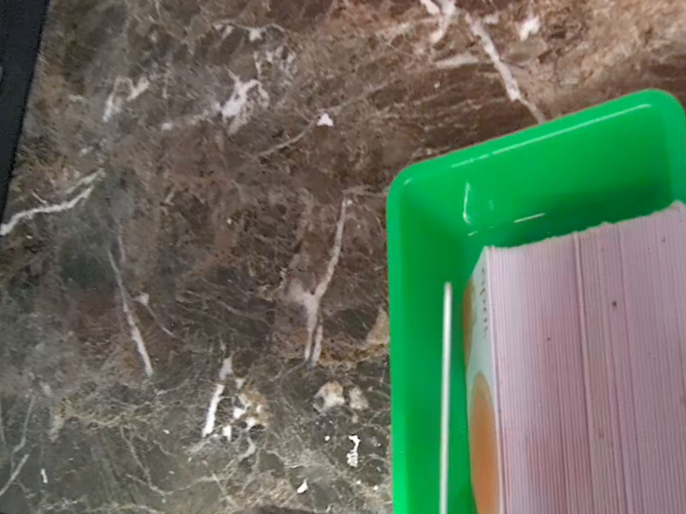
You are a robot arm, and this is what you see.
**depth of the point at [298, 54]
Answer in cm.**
The point at [298, 54] sits about 32.0 cm away.

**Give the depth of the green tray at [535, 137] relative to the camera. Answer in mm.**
Approximately 181 mm.

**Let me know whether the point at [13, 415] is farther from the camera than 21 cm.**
Yes.

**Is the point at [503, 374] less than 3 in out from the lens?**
No.

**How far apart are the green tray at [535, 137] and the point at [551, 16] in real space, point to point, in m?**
Straight line: 0.078 m.

